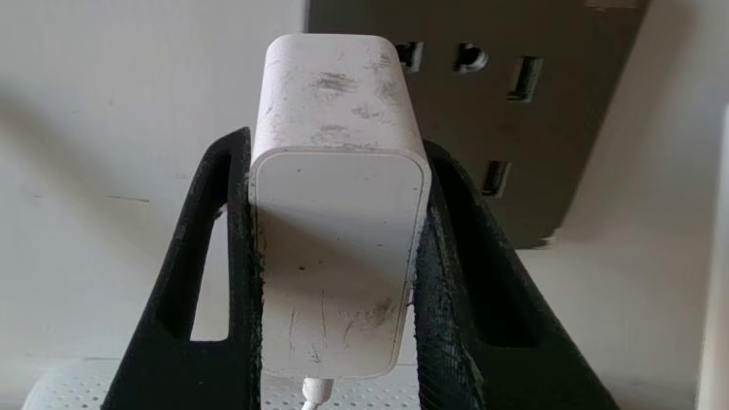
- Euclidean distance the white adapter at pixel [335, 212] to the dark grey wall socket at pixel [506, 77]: 0.092 m
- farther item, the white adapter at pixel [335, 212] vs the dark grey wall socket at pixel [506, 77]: the dark grey wall socket
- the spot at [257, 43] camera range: 0.169 m
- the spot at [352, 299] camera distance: 0.117 m
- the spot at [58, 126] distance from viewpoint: 0.174 m
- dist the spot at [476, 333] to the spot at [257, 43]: 0.113 m
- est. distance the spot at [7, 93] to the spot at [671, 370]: 0.276 m
